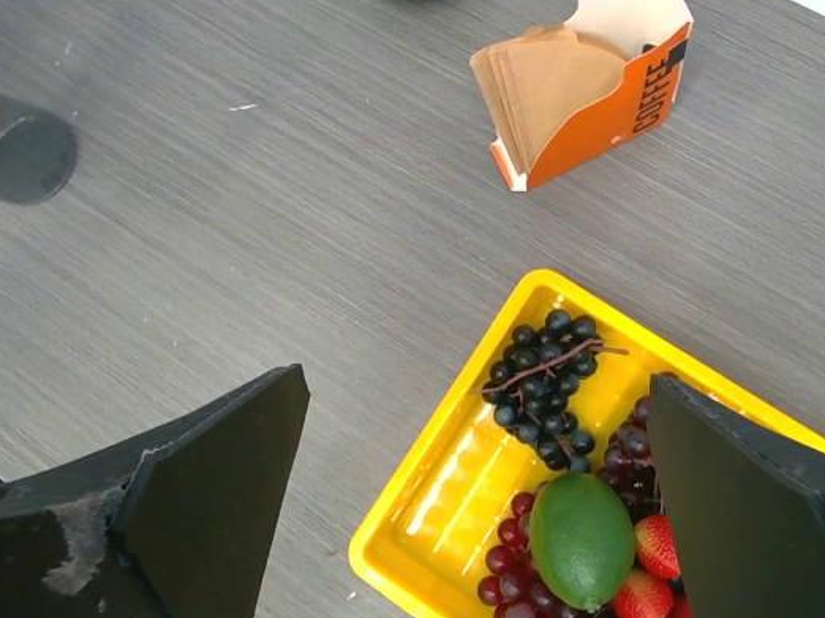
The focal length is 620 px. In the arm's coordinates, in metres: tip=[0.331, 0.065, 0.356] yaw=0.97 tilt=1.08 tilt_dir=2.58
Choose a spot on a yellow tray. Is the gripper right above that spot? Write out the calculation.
Yellow tray: pixel (424, 538)
Going straight down, the gripper lands at: (511, 421)
Gap right in the image: about -0.067 m
Gap up in the image: about -0.087 m
Image right, in the arm's axes = (cos(yaw), sin(yaw)) = (cos(0.97), sin(0.97)) = (0.565, 0.825)
Image up, in the arm's axes = (-sin(yaw), cos(yaw)) = (-0.825, 0.565)
Move = gap right * image right + gap up * image up = -0.067 * (0.565, 0.825) + (-0.087) * (-0.825, 0.565) = (0.034, -0.104) m
New position = tip + move = (0.331, 0.065) + (0.034, -0.104) = (0.365, -0.039) m
Distance to move = sqrt(0.034^2 + (-0.104)^2) = 0.109 m
Lined up (within 0.02 m)? 0.109 >= 0.02, so no
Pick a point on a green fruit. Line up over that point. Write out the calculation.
Green fruit: pixel (582, 527)
Going straight down, the gripper lands at: (511, 421)
Gap right in the image: about 0.045 m
Gap up in the image: about -0.064 m
Image right, in the arm's axes = (cos(yaw), sin(yaw)) = (cos(0.97), sin(0.97)) = (0.565, 0.825)
Image up, in the arm's axes = (-sin(yaw), cos(yaw)) = (-0.825, 0.565)
Move = gap right * image right + gap up * image up = 0.045 * (0.565, 0.825) + (-0.064) * (-0.825, 0.565) = (0.078, 0.001) m
New position = tip + move = (0.331, 0.065) + (0.078, 0.001) = (0.409, 0.066) m
Distance to move = sqrt(0.078^2 + 0.001^2) = 0.078 m
Lined up before the move (within 0.02 m)? 0.078 >= 0.02, so no
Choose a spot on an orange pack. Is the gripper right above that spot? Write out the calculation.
Orange pack: pixel (637, 51)
Going straight down, the gripper lands at: (511, 421)
Gap right in the image: about 0.092 m
Gap up in the image: about 0.251 m
Image right, in the arm's axes = (cos(yaw), sin(yaw)) = (cos(0.97), sin(0.97)) = (0.565, 0.825)
Image up, in the arm's axes = (-sin(yaw), cos(yaw)) = (-0.825, 0.565)
Move = gap right * image right + gap up * image up = 0.092 * (0.565, 0.825) + 0.251 * (-0.825, 0.565) = (-0.155, 0.218) m
New position = tip + move = (0.331, 0.065) + (-0.155, 0.218) = (0.176, 0.283) m
Distance to move = sqrt((-0.155)^2 + 0.218^2) = 0.267 m
Lined up (within 0.02 m)? 0.267 >= 0.02, so no
